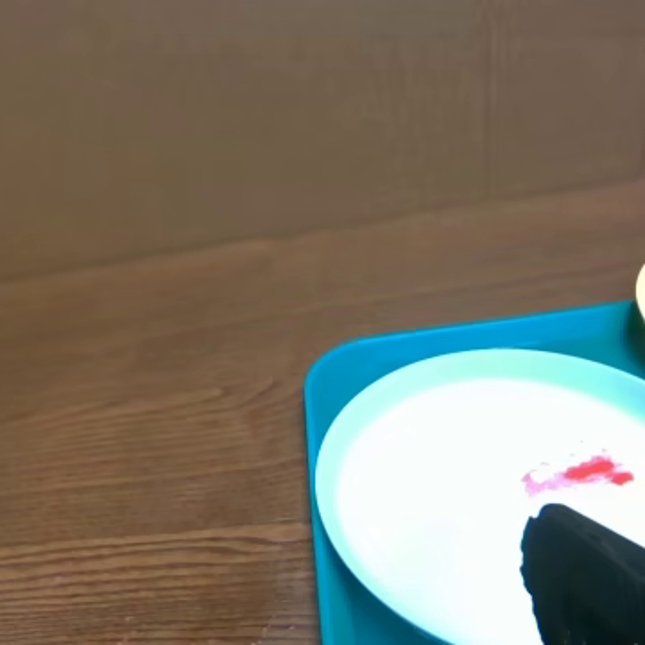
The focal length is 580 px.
1. how far till the fingertips are even with the white plate @ 513,484
(A) 24.3cm
(B) 14.9cm
(B)
2. L/R offset to the white plate @ 513,484 from the tips?
(A) left by 13.1cm
(B) right by 13.1cm
(B)
